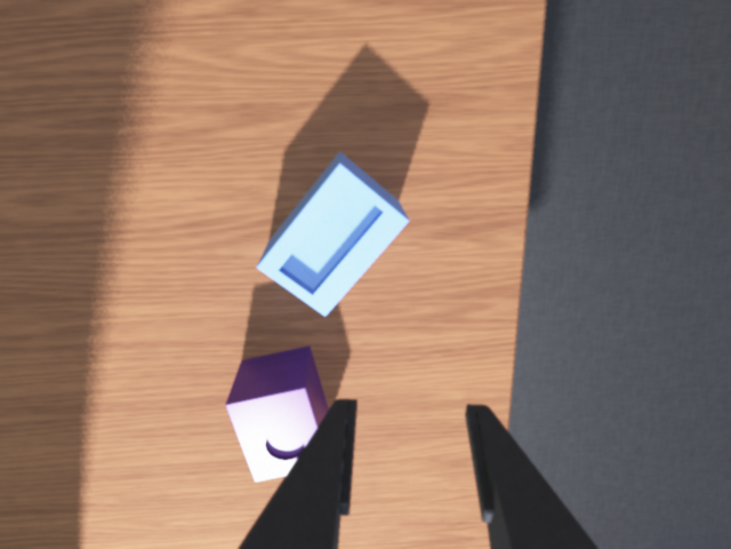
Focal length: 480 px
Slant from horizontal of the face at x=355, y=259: 0 deg
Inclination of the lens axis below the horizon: 69 deg
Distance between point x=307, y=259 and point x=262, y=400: 9 cm
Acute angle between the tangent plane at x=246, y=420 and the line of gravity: 90 deg
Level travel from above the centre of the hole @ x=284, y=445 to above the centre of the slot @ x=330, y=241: 13 cm
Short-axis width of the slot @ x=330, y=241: 2 cm
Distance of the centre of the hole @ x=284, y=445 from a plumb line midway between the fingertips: 14 cm
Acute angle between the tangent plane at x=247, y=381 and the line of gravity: 0 deg
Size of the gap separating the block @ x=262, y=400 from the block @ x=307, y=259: 5 cm
